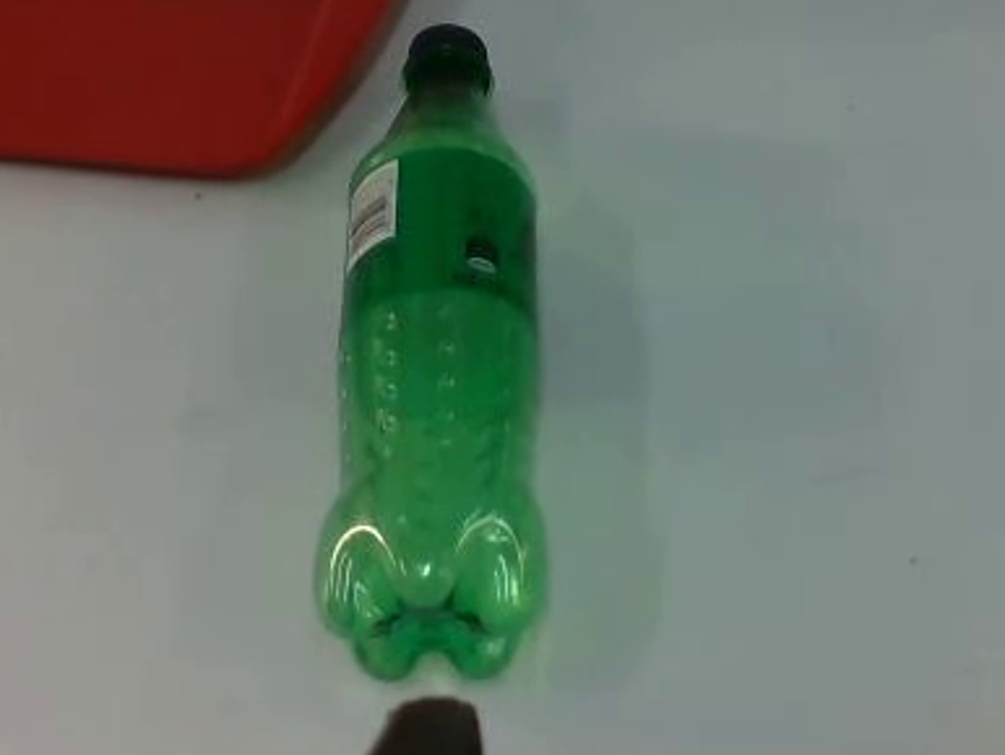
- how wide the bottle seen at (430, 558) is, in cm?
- 5.7 cm
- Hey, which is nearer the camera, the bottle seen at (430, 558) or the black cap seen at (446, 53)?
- The bottle
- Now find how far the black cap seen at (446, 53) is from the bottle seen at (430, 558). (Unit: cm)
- 21.1 cm
